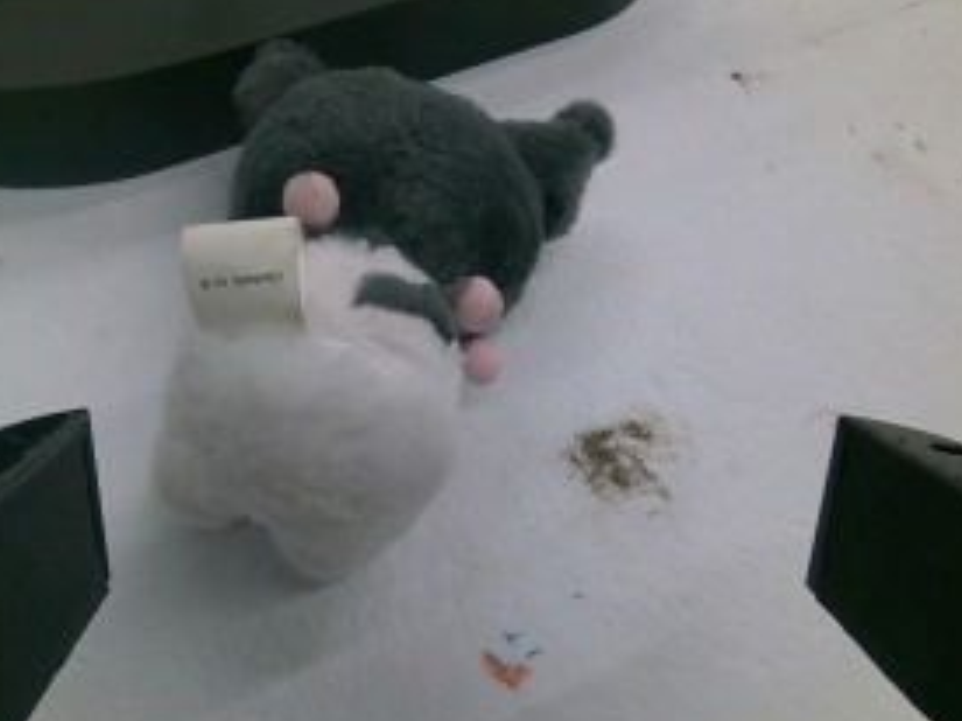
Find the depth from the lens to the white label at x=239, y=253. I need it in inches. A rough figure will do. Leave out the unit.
4
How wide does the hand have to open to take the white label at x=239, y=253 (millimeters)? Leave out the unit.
17
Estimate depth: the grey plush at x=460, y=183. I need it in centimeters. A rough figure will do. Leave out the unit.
14
